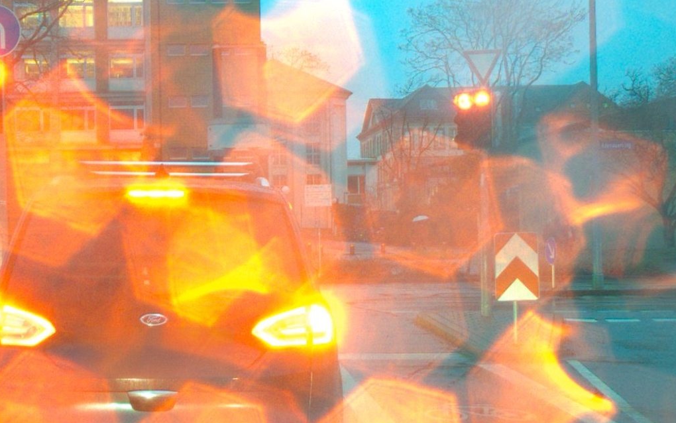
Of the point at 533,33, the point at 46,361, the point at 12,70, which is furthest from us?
the point at 533,33

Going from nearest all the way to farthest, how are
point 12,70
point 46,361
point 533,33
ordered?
1. point 46,361
2. point 12,70
3. point 533,33

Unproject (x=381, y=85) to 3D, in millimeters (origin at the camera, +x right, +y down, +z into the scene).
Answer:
(635, -1759, 15880)

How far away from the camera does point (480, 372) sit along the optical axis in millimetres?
12648

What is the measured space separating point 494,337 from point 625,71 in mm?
3248

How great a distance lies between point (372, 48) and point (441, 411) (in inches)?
223

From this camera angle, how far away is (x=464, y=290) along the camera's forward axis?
12.8 meters

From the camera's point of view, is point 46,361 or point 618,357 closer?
point 46,361

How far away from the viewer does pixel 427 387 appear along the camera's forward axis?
12.7 meters

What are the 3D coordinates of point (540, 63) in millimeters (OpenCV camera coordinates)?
(2887, -2018, 15722)

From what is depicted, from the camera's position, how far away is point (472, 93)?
1273 centimetres

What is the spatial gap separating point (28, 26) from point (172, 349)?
8608 millimetres

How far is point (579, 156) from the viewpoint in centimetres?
1262

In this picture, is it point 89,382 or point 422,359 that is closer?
point 89,382

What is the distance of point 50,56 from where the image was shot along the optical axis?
40.8 feet

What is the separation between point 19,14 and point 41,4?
0.28 m

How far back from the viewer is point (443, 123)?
12.8m

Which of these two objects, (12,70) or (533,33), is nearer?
(12,70)

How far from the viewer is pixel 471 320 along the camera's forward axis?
12.7m

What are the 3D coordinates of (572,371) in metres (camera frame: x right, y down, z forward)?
(2.66, 1.74, 12.50)

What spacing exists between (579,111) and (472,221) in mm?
1701

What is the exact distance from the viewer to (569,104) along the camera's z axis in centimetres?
1566

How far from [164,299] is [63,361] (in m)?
0.51
